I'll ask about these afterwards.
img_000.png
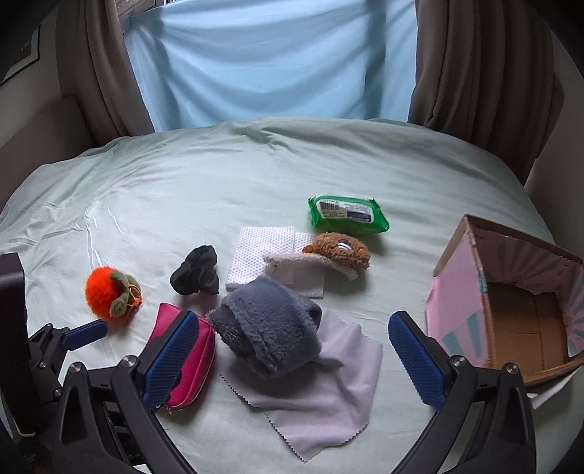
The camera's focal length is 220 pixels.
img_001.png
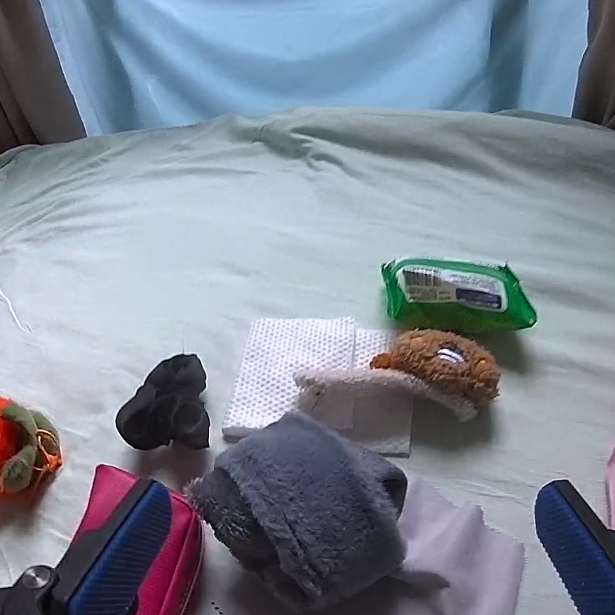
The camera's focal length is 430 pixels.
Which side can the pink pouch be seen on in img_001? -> left
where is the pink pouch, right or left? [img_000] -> left
